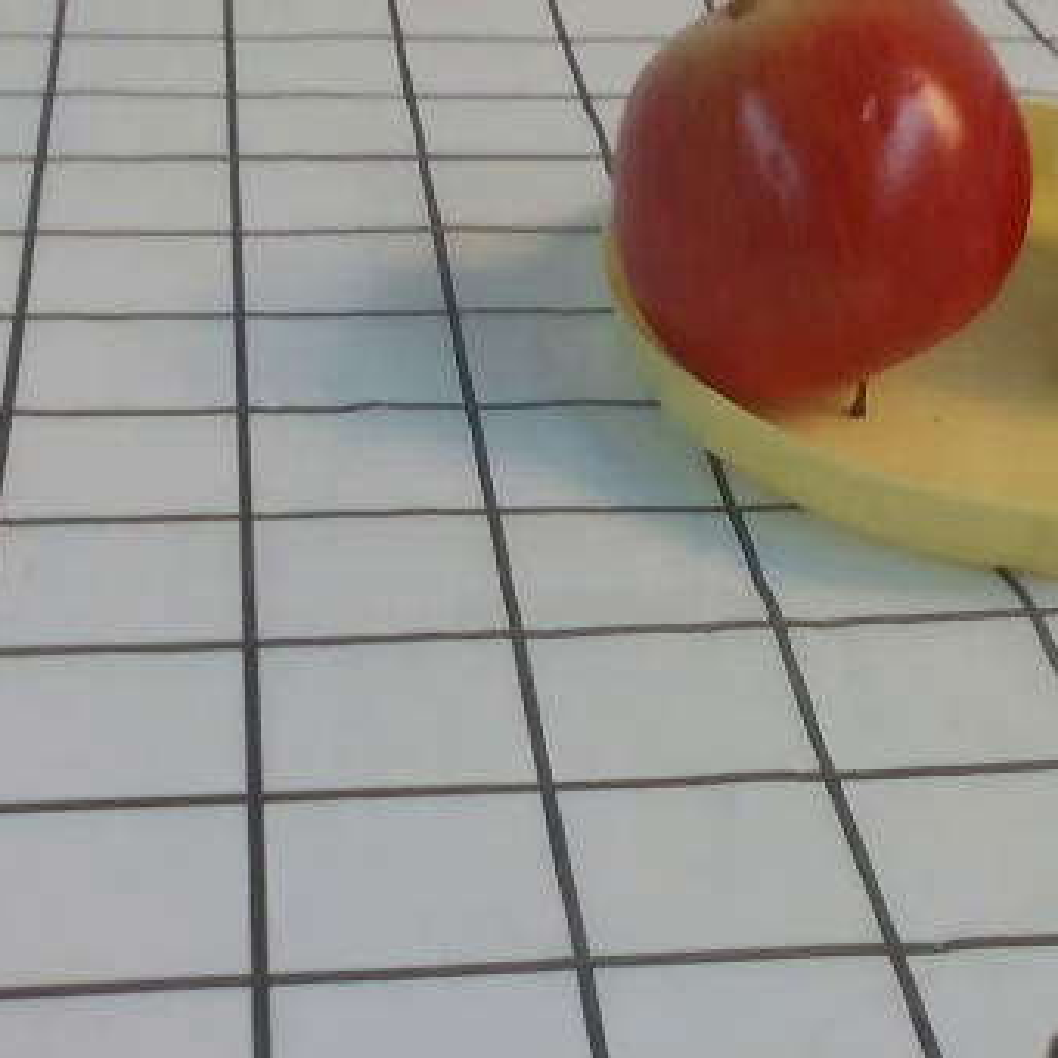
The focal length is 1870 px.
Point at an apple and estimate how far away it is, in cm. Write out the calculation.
Location: (820, 178)
Edges: (615, 203), (1028, 203)
Size in the image = 1028 - 615 = 413 px
Actual size ~ 7.8 cm
Distance from the camera = focal length * actual size / size in the image = 1870 * 7.8 / 413 = 35.3 cm
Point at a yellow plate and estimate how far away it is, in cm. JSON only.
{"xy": [1056, 442], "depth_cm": 38.5}
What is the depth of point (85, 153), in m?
0.471
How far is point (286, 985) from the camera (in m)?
0.273
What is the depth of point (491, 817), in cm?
30.1
